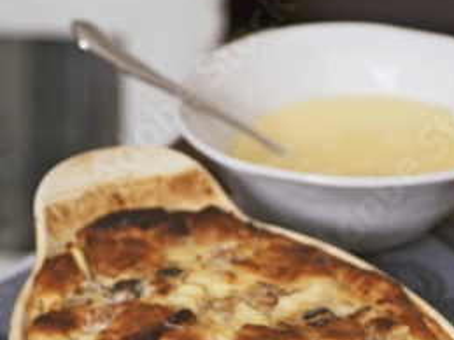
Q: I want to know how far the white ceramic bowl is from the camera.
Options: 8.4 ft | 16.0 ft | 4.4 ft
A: 4.4 ft
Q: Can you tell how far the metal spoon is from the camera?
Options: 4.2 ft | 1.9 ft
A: 4.2 ft
